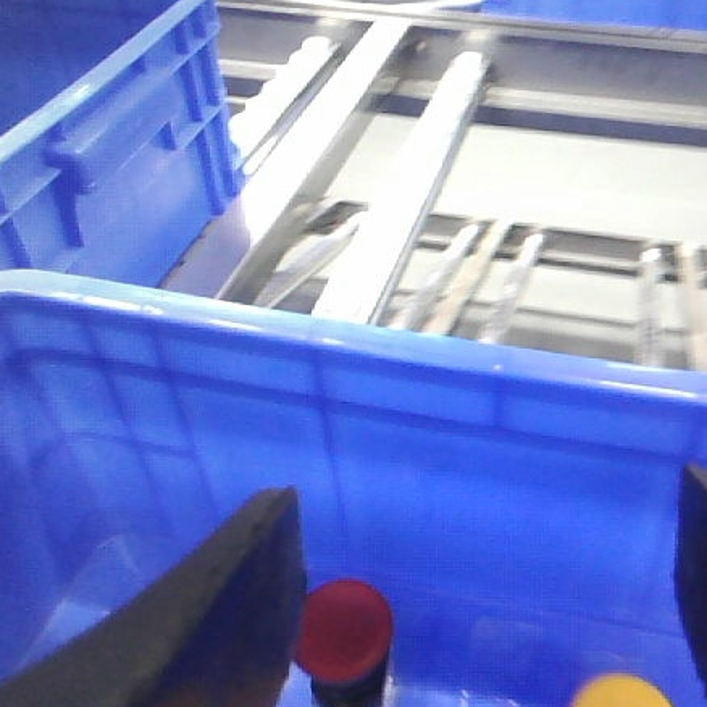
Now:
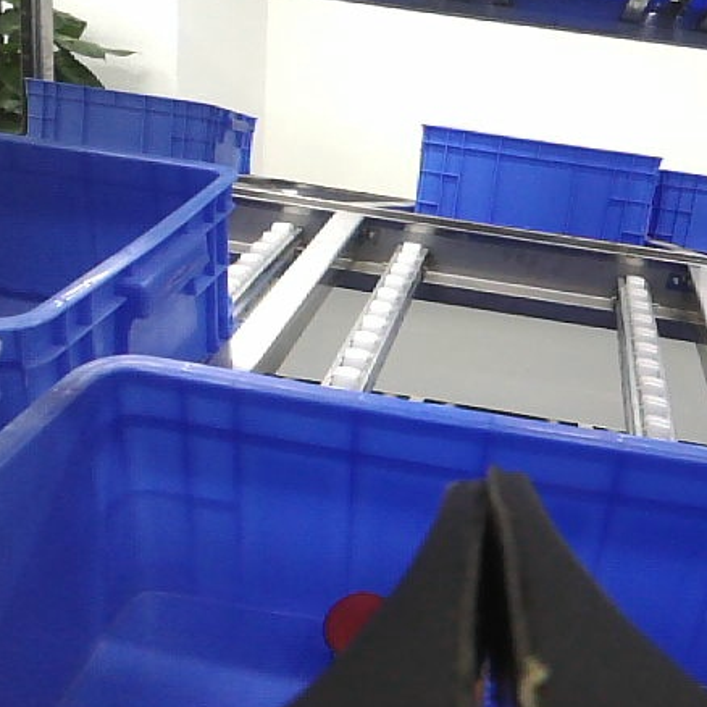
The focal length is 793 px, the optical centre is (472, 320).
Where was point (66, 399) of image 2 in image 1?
out of view
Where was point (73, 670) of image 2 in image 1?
[23, 642]
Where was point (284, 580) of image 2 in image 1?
hidden
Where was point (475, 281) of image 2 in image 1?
[547, 99]
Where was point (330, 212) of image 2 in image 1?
[369, 21]
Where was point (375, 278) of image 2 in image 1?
[424, 103]
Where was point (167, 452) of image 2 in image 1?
[91, 391]
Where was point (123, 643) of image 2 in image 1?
[87, 602]
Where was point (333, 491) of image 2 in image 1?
[305, 441]
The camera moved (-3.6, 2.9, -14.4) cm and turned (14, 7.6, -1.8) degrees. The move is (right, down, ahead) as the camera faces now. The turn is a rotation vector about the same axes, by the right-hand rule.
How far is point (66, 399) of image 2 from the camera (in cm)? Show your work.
Same point in image 1: out of view, so can't triangulate
Estimated depth ≈ 38.9 cm
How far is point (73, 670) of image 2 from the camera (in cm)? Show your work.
Same point in image 1: (23, 642)
Lens distortion: small
Corrected for the turn = (23, 642) rotated by (-14, -7.6, 1.8) degrees = (-232, 928)
Disparity in x = -232 - 73 = -305 px
Pixels from centre = -232 - 472 = -704 px
Depth = (focal length * move right - pixels from centre * move ahead) / disparity = (793 * (-3.6) - (-704) * (-14.4)) / (-305) = (-2854.8 - 10137.6) / (-305) = -12992.4 / (-305) = 42.6 cm
